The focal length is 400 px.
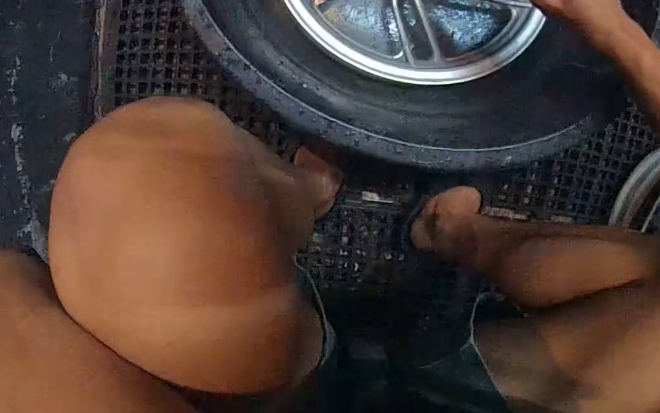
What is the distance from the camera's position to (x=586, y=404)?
211 mm

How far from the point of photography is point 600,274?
0.884ft

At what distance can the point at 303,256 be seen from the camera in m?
0.687

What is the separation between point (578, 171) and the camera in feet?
2.039

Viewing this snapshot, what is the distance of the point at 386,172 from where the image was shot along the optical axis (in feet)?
2.205

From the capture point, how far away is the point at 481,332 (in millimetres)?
334

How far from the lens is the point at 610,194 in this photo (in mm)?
628
